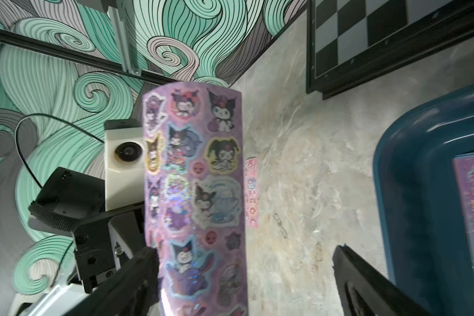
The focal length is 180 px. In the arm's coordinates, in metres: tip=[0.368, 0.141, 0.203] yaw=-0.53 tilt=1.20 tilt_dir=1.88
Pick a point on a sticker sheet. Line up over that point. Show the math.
Sticker sheet: pixel (193, 128)
Going straight down, the gripper lands at: (385, 232)
Gap right in the picture: about -0.006 m
Gap up in the picture: about 0.062 m
Picture right, in the arm's axes = (cos(yaw), sin(yaw)) = (cos(-0.53), sin(-0.53)) = (0.863, -0.506)
Picture up, in the arm's axes = (-sin(yaw), cos(yaw)) = (0.506, 0.863)
Move = gap right * picture right + gap up * picture up = -0.006 * (0.863, -0.506) + 0.062 * (0.506, 0.863) = (0.026, 0.057) m
Goal = tip + move = (0.368, 0.141) + (0.026, 0.057) = (0.394, 0.198) m
Length of the move = sqrt(0.026^2 + 0.057^2) = 0.063 m
Lined up to begin with (within 0.02 m)? 0.063 >= 0.02, so no
